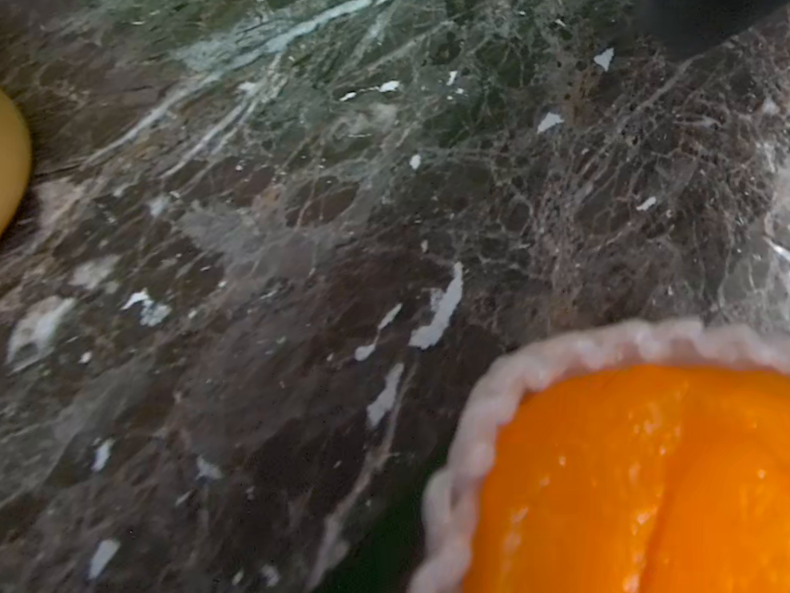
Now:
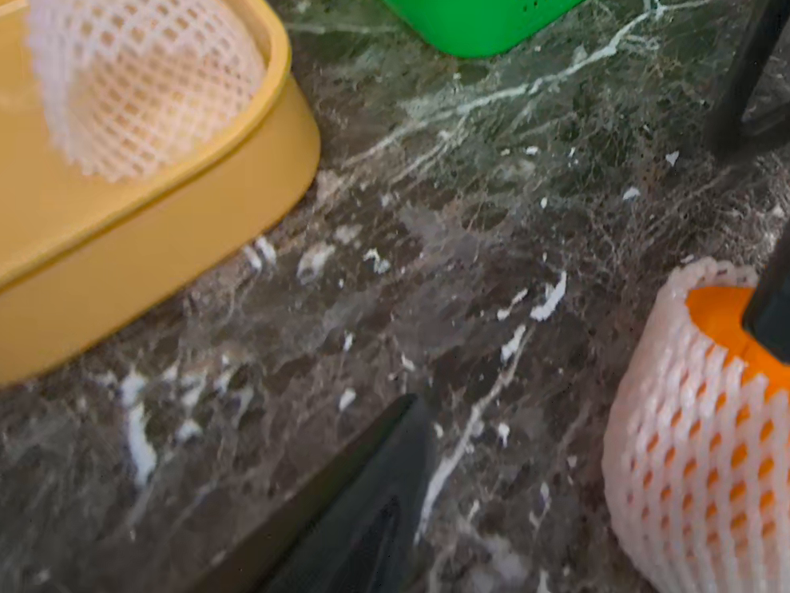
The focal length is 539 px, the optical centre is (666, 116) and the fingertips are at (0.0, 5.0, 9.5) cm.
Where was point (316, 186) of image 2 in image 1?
[36, 207]
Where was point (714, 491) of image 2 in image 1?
out of view
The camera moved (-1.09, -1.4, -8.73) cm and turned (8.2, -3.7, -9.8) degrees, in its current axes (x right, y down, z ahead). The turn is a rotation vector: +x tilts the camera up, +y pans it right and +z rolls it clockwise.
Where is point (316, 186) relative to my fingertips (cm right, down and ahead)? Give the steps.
Same point in image 1: (36, 207)
Lens distortion: small
Without the rotation = (36, 207) rotated by (-8.2, 3.7, 9.8) degrees = (90, 177)
Disparity in x = 90 - 316 = -226 px
Pixels from centre = 90 - 666 = -576 px
Depth = (focal length * move right - pixels from centre * move ahead) / disparity = (539 * (-1.09) - (-576) * (-8.73)) / (-226) = (-587.51 - 5028.48) / (-226) = -5615.99 / (-226) = 24.8 cm
Right of the camera = (x - centre x) * depth / focal length = (316 - 666) * 24.8 / 539 = -16.1 cm
Down from the camera = (y - centre y) * depth / focal length = (186 - 116) * 24.8 / 539 = 3.2 cm
Offset = (right, down, depth) - fingertips = (-16.1, 3.2, 24.8) - (0.0, 5.0, 9.5) = (-16.1, -1.8, 15.3) cm
Would the fingertips close on that exact spot? no
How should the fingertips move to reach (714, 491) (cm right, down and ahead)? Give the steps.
Same point in image 1: out of view, so can't triangulate
Depth by eye ≈ 12.9 cm
Right of the camera ≈ 1.2 cm
Down from the camera ≈ 8.4 cm
Offset = (right, down, depth) - fingertips = (1.2, 8.4, 12.9) - (0.0, 5.0, 9.5) = (1.2, 3.4, 3.4) cm
Would the fingertips close on that exact spot? no
